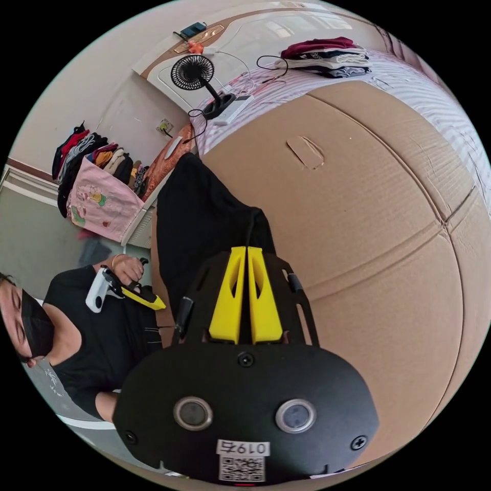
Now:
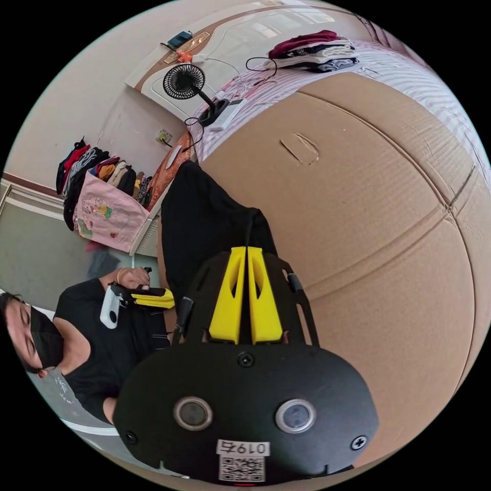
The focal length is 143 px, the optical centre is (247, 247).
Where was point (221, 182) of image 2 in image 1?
[222, 178]
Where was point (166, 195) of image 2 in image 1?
[164, 186]
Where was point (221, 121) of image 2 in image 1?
[225, 115]
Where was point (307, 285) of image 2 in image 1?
[305, 287]
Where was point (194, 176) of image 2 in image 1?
[194, 169]
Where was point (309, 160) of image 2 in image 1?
[314, 165]
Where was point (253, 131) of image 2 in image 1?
[259, 129]
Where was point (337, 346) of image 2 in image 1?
[330, 347]
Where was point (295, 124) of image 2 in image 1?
[302, 127]
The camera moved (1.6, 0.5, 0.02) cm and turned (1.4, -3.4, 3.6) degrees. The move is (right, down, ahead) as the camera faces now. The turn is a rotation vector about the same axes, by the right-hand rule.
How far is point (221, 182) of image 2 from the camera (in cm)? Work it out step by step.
Match in image 1: (222, 178)
Lens distortion: small
Without the rotation = (222, 178) rotated by (-1.4, 3.4, -3.6) degrees = (227, 184)
Shift in x = 227 - 221 = 6 px, too small to triangulate
Depth by eye ~ 40.7 cm
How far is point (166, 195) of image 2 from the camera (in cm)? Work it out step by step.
Match in image 1: (164, 186)
Lens distortion: too large to triangulate
Depth by eye ~ 56.7 cm
